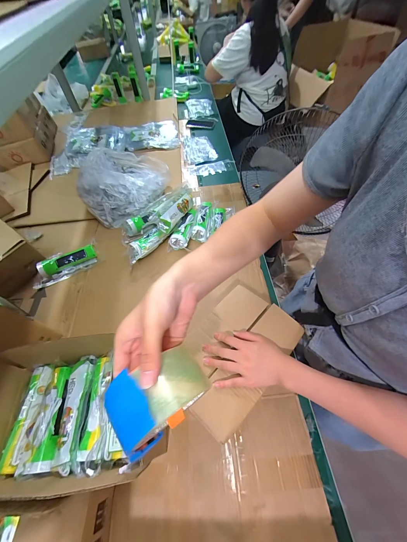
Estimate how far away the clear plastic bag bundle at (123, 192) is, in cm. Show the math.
Edge pixels: (76, 185), (168, 185)
True span ≈ 34.2 cm
Apparent span = 168 - 76 = 92 px
Focal length ≈ 230 px
Depth = focal length * true span / apparent span = 230 * 34.2 / 92 = 85.5 cm
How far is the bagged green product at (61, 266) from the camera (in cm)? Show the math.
Edge pixels: (35, 279), (97, 254)
True span ≈ 21.3 cm
Apparent span = sqrt((97 - 35)^2 + (279 - 254)^2) = 67 px
Depth = focal length * true span / apparent span = 230 * 21.3 / 67 = 73.1 cm
